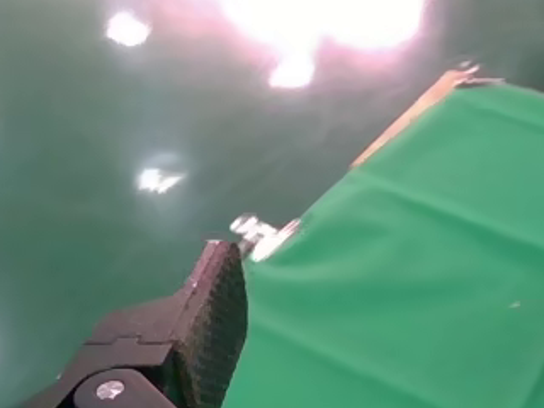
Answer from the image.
<question>Based on this photo, what's the distance between the point at <254, 407> and the point at <529, 388> (cm)?</question>
<answer>25.0 cm.</answer>
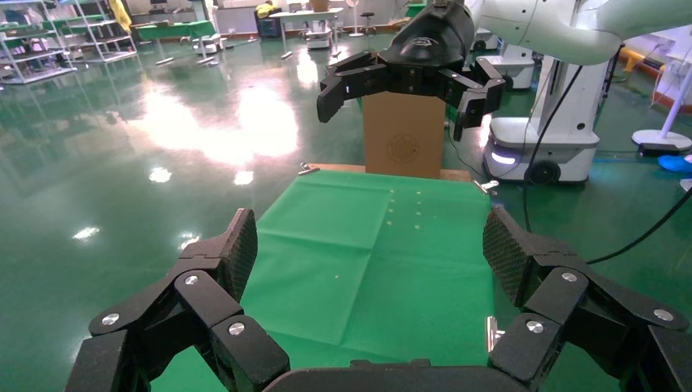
<question>Based on this photo, what's the distance between the point at <393, 334> and the point at <80, 288> (cm)?</question>
<answer>172.4 cm.</answer>
